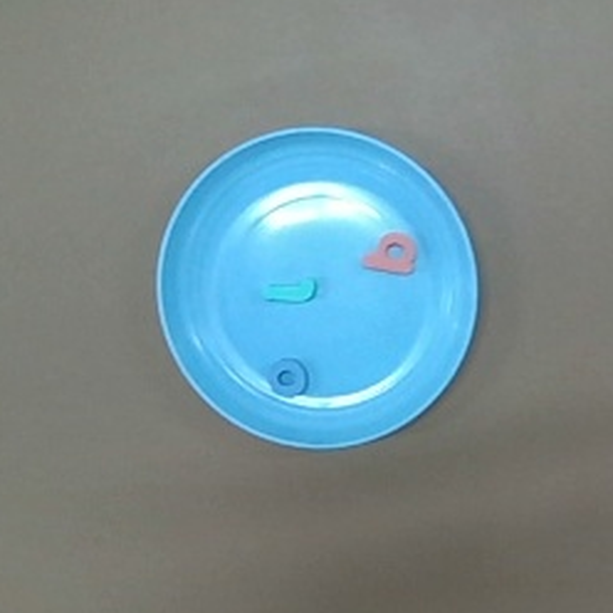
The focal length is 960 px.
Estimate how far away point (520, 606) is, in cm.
64.8
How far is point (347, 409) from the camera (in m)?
0.618
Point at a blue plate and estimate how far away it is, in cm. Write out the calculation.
Pixel: (315, 278)
Edges: (156, 287), (475, 287)
Size in the image = 475 − 156 = 319 px
Physical size ≈ 19.8 cm
Distance = focal length × physical size / size in the image = 960 × 19.8 / 319 = 59.6 cm
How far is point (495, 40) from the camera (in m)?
0.585
